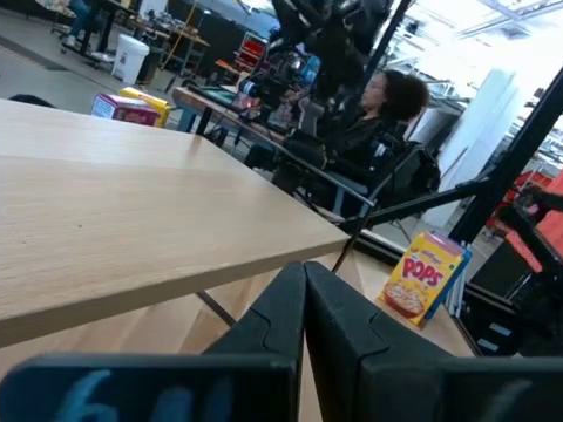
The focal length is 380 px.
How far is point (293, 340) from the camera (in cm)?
6.2
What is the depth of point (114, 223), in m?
0.181
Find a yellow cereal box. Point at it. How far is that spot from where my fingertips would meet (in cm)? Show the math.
Where the fingertips would meet: at (307, 280), depth ≈ 11.0 cm
Yellow cereal box: at (432, 263), depth ≈ 59.2 cm
Forward = object depth - fingertip depth = 59.2 - 11.0 = 48.2 cm
Right of the fingertips ≈ 24.0 cm
Down from the fingertips ≈ 5.8 cm
Distance = √(forward² + right² + down²) = √(48.2² + 24.0² + 5.8²) = 54.2 cm
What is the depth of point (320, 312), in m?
0.081
